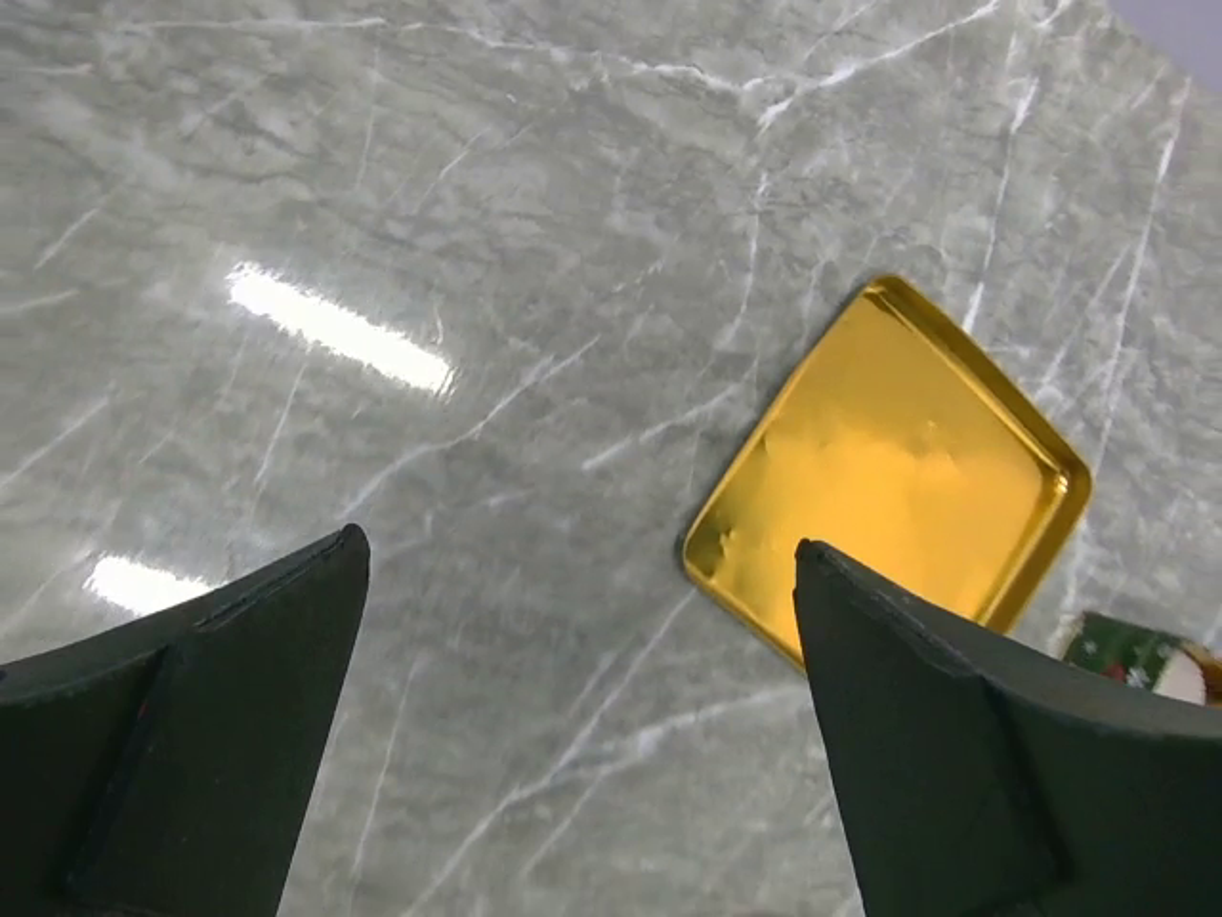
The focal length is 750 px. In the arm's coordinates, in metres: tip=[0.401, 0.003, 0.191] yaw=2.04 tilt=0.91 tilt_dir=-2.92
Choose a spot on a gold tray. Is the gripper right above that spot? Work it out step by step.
Gold tray: at (898, 449)
Where the gripper would land: (469, 497)
Error right in the image ~ 0.209 m
Error up in the image ~ 0.023 m
Image right, in the arm's axes = (cos(yaw), sin(yaw)) = (cos(2.04), sin(2.04)) = (-0.452, 0.892)
Image up, in the arm's axes = (-sin(yaw), cos(yaw)) = (-0.892, -0.452)
Move = error right * image right + error up * image up = 0.209 * (-0.452, 0.892) + 0.023 * (-0.892, -0.452) = (-0.115, 0.176) m
Goal = tip + move = (0.401, 0.003) + (-0.115, 0.176) = (0.286, 0.179) m
Length of the move = sqrt((-0.115)**2 + 0.176**2) = 0.210 m
Lined up (within 0.02 m)? 0.210 >= 0.02, so no
